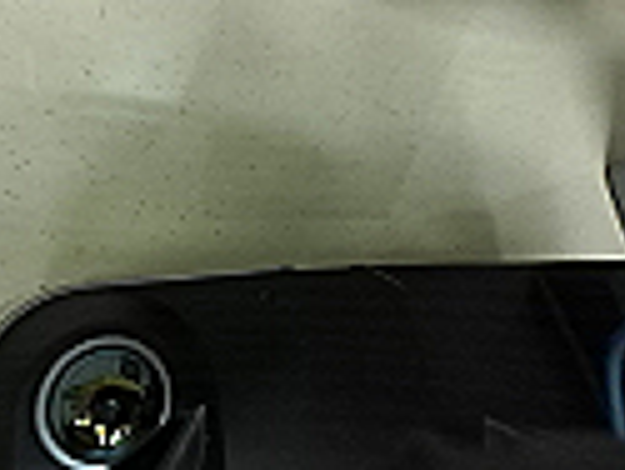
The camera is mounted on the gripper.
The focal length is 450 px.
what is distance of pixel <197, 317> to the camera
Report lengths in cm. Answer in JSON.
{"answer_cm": 22}
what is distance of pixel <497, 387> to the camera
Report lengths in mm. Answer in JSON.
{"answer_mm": 329}
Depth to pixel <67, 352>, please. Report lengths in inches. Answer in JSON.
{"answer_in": 7}
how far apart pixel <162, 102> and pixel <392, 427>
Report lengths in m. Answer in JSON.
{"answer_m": 0.47}
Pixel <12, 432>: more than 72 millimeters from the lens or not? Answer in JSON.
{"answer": true}
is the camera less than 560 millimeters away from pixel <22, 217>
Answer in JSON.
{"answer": true}
